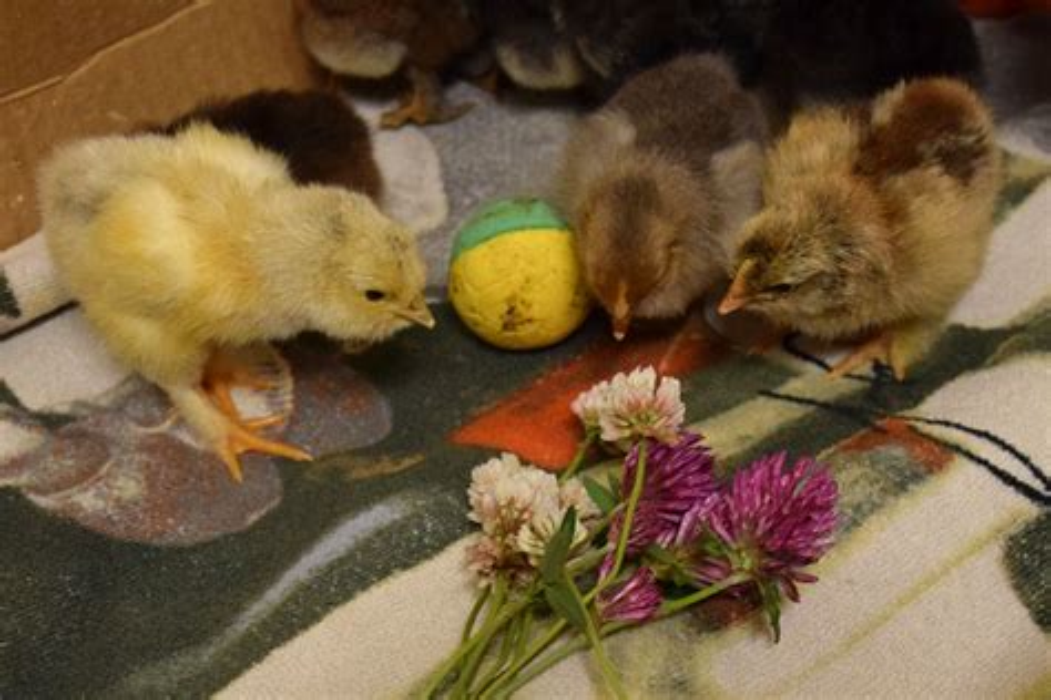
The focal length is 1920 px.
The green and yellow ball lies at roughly 0.486m from the camera.
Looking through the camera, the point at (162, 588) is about 0.441m away.
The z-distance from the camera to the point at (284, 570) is 0.438m.
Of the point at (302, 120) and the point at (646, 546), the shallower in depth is the point at (646, 546).
